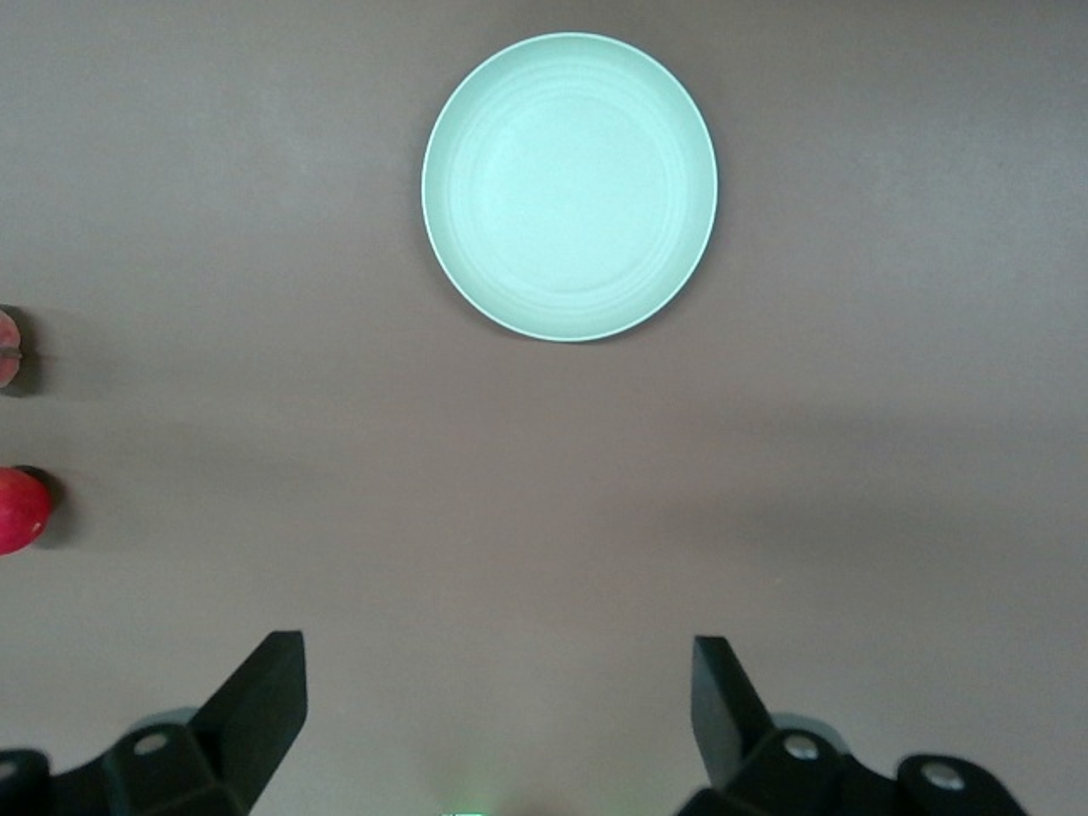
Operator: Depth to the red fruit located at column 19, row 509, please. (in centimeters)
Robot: That's 56.3 cm.
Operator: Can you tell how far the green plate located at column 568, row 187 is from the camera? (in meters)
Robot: About 0.525 m from the camera.
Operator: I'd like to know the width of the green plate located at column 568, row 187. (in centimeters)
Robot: My estimate is 23.1 cm.
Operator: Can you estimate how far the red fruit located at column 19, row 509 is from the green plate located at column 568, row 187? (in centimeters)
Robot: roughly 54.3 cm
